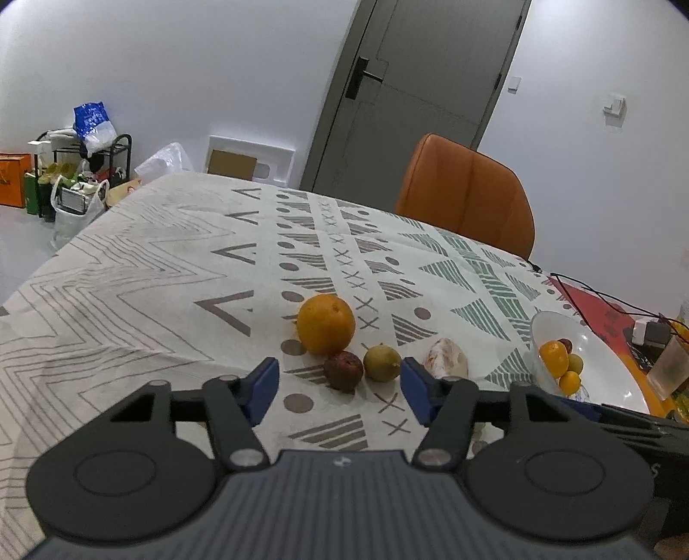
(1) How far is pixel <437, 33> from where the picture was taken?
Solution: 1.193 metres
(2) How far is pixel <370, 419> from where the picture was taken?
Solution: 0.188 metres
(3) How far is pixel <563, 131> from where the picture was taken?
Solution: 0.971 metres
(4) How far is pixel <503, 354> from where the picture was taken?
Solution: 0.283 metres
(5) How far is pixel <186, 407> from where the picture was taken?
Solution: 0.083 metres
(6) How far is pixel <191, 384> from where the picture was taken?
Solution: 0.164 metres
